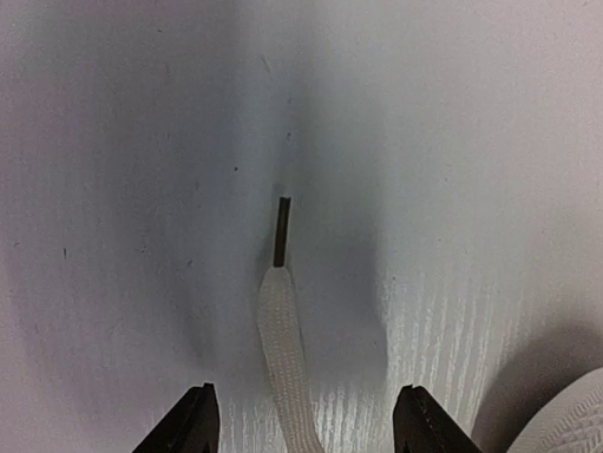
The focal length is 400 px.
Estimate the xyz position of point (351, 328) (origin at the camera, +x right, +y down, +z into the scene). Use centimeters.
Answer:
(1.4, 2.9, 11.0)

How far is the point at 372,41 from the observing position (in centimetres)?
10.0

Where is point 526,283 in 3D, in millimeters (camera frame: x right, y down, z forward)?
(73, 19, 115)

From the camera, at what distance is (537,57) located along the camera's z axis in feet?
0.348

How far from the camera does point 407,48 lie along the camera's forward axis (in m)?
0.101

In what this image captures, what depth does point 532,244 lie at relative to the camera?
0.114 meters

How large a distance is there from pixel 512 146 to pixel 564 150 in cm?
2.3

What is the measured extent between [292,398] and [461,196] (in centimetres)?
7.6

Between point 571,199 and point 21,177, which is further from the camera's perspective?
point 571,199

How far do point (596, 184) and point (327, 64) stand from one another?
0.337 ft

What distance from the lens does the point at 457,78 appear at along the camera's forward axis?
104 mm

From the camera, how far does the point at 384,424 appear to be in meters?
0.116

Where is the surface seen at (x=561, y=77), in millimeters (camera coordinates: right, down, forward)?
(87, -49, 108)

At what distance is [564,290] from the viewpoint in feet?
0.388

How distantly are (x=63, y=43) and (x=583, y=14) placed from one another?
0.172 metres

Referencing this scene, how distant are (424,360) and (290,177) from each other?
2.67 inches

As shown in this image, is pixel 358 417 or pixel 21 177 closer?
pixel 21 177

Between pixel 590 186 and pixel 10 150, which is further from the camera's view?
pixel 590 186

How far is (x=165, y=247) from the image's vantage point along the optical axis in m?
0.101

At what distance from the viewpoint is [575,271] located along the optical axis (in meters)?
0.118

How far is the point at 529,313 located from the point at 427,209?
0.054m
